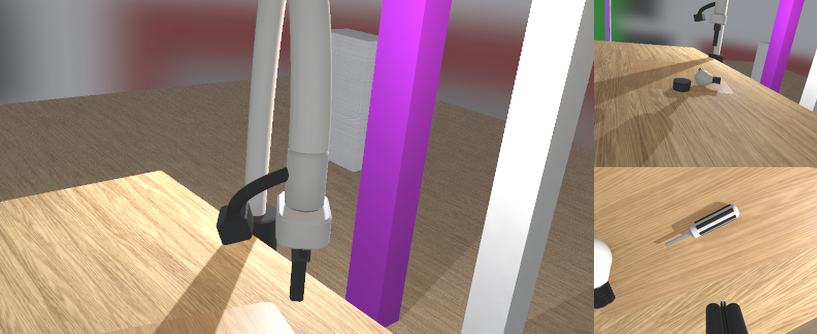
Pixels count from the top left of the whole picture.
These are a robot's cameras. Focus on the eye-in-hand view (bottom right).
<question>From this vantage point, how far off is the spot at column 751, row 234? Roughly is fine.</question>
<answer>8 inches.</answer>
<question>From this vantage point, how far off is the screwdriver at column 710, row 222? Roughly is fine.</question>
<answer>7 inches.</answer>
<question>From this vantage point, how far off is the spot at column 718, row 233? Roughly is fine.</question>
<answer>8 inches.</answer>
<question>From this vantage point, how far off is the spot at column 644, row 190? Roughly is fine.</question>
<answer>7 inches.</answer>
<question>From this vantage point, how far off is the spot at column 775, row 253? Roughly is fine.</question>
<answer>8 inches.</answer>
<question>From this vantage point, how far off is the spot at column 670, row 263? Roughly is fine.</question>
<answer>8 inches.</answer>
